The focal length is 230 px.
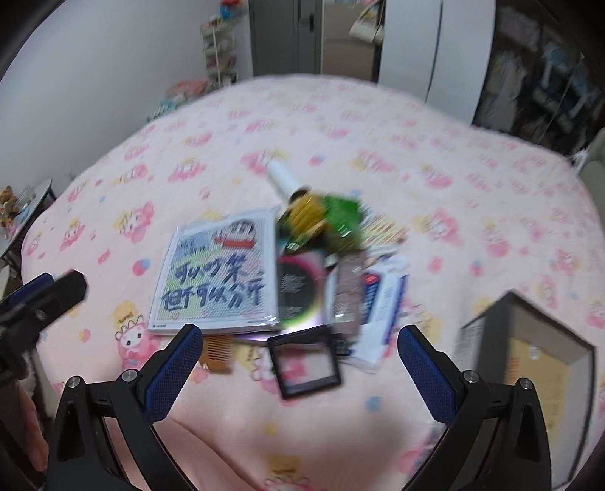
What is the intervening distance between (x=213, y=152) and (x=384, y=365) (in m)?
0.53

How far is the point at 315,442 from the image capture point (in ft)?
0.62

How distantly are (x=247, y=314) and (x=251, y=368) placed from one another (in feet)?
0.21

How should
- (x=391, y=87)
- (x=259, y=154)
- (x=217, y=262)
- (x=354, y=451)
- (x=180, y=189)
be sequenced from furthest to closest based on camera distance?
(x=391, y=87)
(x=259, y=154)
(x=180, y=189)
(x=217, y=262)
(x=354, y=451)

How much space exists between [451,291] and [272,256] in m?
0.26

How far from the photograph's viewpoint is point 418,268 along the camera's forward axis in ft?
1.00

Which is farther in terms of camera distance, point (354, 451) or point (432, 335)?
point (432, 335)

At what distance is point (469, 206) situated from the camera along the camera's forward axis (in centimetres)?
38.9

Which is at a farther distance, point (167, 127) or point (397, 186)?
point (167, 127)

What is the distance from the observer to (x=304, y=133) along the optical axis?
1.677ft

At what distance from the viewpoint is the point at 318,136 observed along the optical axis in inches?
19.82

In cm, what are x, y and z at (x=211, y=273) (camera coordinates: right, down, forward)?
(-10.8, 1.9, 27.2)

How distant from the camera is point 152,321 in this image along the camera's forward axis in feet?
0.79

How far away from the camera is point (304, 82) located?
2.835 feet

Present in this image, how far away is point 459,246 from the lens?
1.071ft

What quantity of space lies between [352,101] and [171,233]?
77.4cm

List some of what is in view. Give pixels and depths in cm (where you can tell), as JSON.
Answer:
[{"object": "open dark box", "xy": [529, 359]}, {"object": "plastic sleeve", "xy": [223, 280], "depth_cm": 26.3}, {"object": "small orange comb", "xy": [217, 349], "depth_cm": 23.7}]

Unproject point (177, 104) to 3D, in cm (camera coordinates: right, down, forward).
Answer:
(-100.3, -126.6, 141.2)
